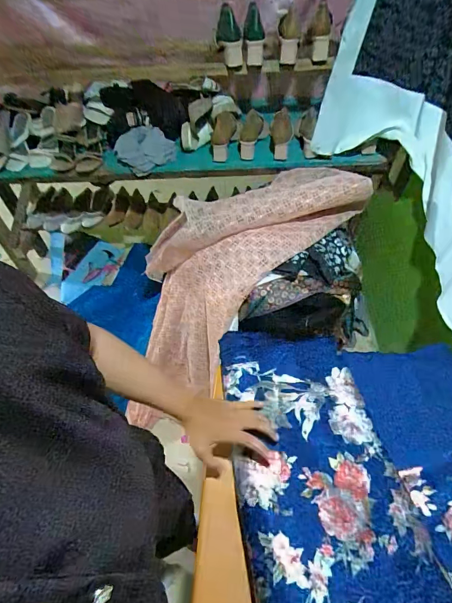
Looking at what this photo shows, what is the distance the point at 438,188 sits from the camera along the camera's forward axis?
94.7 cm

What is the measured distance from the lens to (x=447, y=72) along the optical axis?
86.2 cm

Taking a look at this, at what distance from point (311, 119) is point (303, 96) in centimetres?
40.2

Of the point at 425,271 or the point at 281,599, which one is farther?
the point at 425,271

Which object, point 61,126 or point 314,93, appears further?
point 314,93

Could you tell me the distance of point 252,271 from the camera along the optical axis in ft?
2.971

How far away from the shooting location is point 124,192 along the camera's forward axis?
1.708 m

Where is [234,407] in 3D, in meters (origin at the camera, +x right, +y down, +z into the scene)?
(0.013, 0.171, 0.559)

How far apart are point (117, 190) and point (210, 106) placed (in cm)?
76.4

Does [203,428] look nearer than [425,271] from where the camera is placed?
Yes

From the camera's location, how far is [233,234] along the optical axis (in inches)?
37.44

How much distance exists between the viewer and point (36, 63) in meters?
1.129

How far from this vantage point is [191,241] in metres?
0.948

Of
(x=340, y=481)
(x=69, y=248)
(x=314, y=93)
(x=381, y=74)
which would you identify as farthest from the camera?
(x=69, y=248)

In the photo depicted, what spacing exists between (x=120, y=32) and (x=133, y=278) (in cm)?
90.5

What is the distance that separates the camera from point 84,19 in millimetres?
1057

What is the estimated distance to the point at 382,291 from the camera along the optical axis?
1530 mm

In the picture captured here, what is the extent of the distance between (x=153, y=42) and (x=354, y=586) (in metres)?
1.387

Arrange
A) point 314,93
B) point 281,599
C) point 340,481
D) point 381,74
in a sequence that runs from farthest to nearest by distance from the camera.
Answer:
point 314,93
point 381,74
point 340,481
point 281,599

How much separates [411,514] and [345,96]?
1081 millimetres

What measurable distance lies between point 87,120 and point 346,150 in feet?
2.853

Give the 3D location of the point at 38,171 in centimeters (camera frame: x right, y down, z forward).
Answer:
(-62.9, -43.7, 119.7)

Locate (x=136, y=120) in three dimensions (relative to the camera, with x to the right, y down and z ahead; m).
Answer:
(-0.303, -0.611, 1.203)
